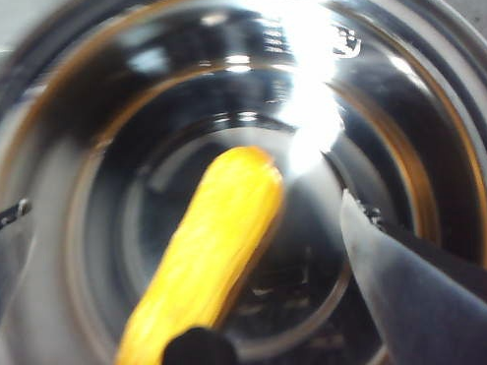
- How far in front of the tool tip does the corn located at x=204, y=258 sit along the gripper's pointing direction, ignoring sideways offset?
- ~2.0 in
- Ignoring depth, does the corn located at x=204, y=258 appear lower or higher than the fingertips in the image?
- lower
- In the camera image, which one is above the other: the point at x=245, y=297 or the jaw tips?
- the jaw tips
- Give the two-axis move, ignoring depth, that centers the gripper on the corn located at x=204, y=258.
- right 0.2 in, then down 2.2 in
